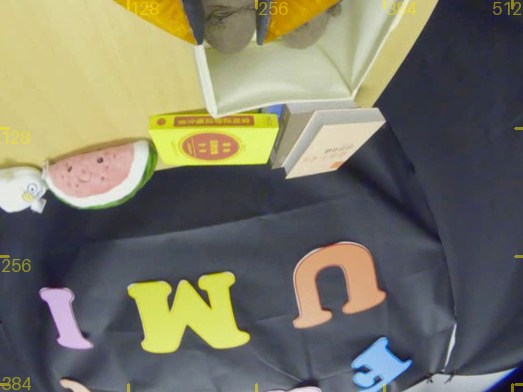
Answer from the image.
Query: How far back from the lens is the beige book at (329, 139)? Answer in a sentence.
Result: Relative to the camera, the beige book at (329, 139) sits at a depth of 0.516 m.
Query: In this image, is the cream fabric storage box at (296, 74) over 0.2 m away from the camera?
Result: yes
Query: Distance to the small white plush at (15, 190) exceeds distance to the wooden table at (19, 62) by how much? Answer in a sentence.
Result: Behind the wooden table at (19, 62), at a greater camera distance, sits the small white plush at (15, 190), by 0.246 m.
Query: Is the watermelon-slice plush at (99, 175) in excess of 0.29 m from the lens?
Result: yes
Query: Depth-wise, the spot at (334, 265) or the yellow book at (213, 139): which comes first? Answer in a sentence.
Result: In the depth comparison of the spot at (334, 265) and the yellow book at (213, 139), the closer one is the yellow book at (213, 139).
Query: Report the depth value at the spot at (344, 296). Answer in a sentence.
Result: The spot at (344, 296) is at a depth of 0.799 m.
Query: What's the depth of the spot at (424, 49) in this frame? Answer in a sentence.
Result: The scene depth at the spot at (424, 49) is 0.672 m.
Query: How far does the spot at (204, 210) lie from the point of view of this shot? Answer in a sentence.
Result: The image puts the spot at (204, 210) at a depth of 0.823 m.
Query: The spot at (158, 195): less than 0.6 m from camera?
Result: no
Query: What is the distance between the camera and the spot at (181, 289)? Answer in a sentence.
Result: Looking through the camera, the spot at (181, 289) is about 0.760 m away.
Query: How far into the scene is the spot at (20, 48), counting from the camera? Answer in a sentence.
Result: The camera sees the spot at (20, 48) at a depth of 0.181 m.
